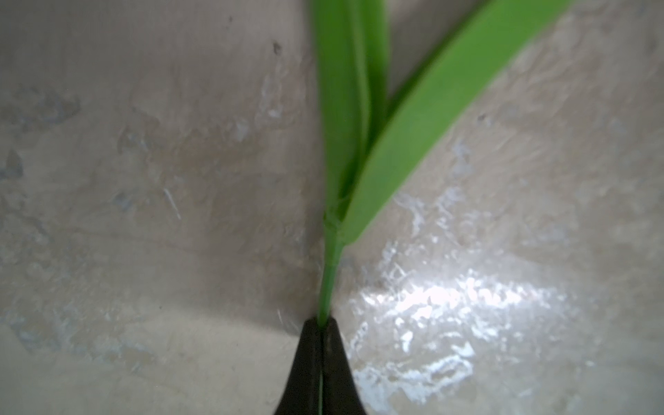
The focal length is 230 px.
What's the camera depth reading for point x=151, y=196?
a) 16 cm b) 3 cm c) 5 cm d) 9 cm
d
Of point x=154, y=31 and point x=91, y=331, which is a longer way from the camera?
a) point x=91, y=331 b) point x=154, y=31
a
Estimate how far from the lens point x=231, y=86 is.
a) 7 cm b) 5 cm
a
Point x=477, y=212: more than 4.4 cm from the lens or not?
a) No b) Yes
b
Estimate the camera's range to point x=490, y=235.
a) 8 cm b) 5 cm
a
What is the true 3D distance from point x=477, y=212 to point x=91, y=331?
a) 50 cm b) 30 cm c) 17 cm
c
Estimate, in the real 3D scene, the distance from point x=231, y=86 to point x=154, y=31. Round it.
3 cm
How far from the camera would you say point x=69, y=249 is?
a) 18 cm b) 10 cm c) 56 cm d) 31 cm
b
